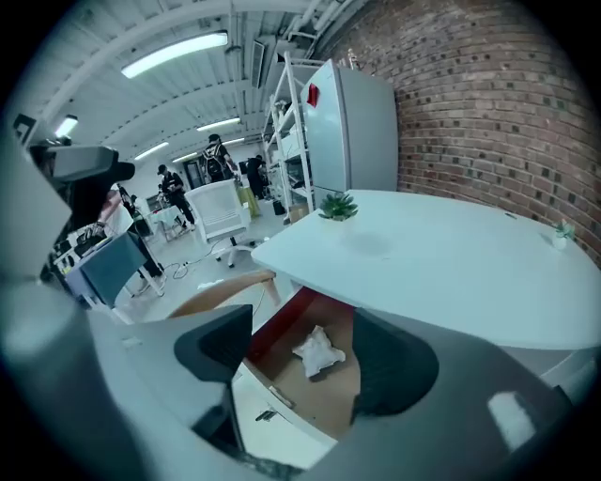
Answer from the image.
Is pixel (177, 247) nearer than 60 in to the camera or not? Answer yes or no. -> no
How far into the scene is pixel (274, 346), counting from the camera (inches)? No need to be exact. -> About 12 in from the camera.
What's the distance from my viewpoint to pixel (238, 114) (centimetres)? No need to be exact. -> The camera is 323 cm from pixel (238, 114).
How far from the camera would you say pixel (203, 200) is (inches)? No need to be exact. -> Pixel (203, 200) sits about 41 in away.
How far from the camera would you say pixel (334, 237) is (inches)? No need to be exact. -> Its depth is about 11 in.
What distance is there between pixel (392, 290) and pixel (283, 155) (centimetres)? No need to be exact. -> Roughly 212 cm in a straight line.
